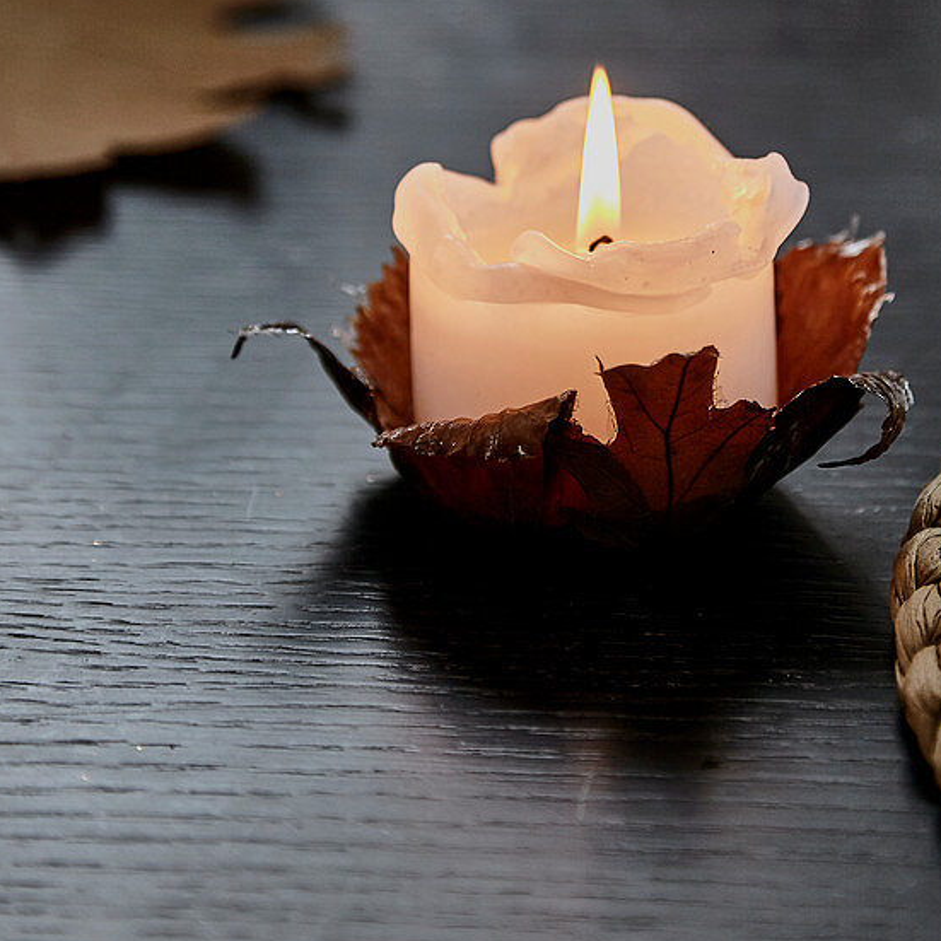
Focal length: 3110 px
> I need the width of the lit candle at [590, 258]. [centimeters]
7 cm
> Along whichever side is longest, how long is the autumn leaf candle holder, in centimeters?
11 cm
